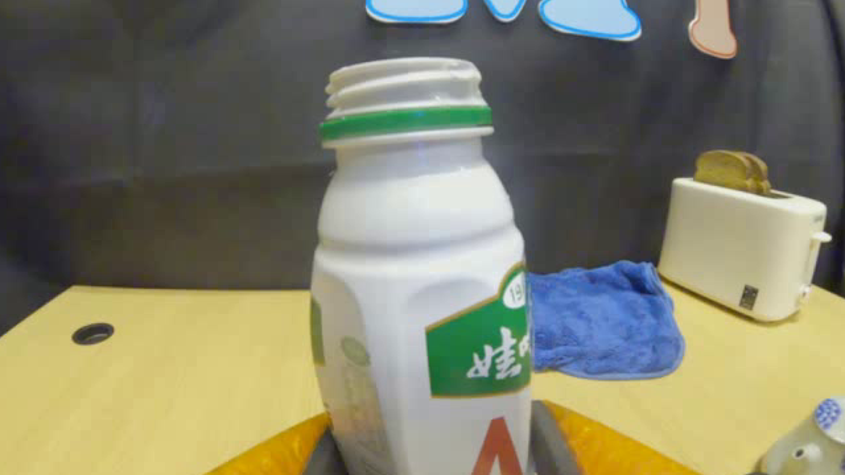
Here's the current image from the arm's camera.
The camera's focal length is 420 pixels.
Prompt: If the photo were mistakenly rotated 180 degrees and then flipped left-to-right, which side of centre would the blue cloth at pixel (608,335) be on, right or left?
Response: right

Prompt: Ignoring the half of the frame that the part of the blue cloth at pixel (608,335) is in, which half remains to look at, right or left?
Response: left

